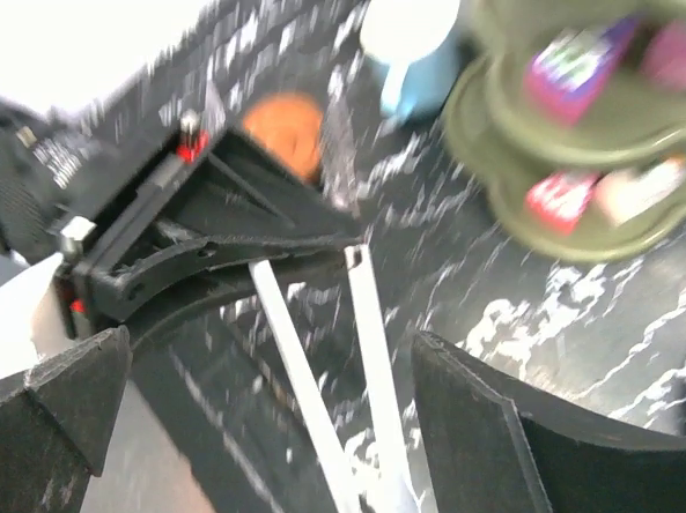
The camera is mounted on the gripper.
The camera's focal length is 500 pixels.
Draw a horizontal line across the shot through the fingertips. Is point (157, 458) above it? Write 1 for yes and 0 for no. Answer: 0
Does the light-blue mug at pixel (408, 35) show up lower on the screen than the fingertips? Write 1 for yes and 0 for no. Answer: 0
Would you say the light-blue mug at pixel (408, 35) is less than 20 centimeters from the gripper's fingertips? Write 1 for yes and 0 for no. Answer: 0
